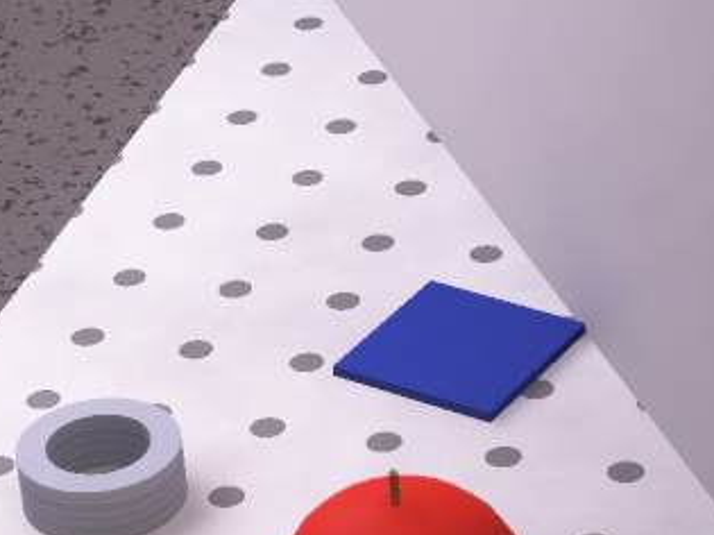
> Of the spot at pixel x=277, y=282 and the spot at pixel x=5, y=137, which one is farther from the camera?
spot at pixel x=5, y=137
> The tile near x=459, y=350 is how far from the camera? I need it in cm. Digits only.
105.1
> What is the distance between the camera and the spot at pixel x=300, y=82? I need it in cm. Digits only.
122.3
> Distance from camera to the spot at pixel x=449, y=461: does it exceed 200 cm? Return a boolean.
false
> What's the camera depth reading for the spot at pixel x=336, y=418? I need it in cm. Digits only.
103.0
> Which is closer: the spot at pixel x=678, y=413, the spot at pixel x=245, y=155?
spot at pixel x=678, y=413
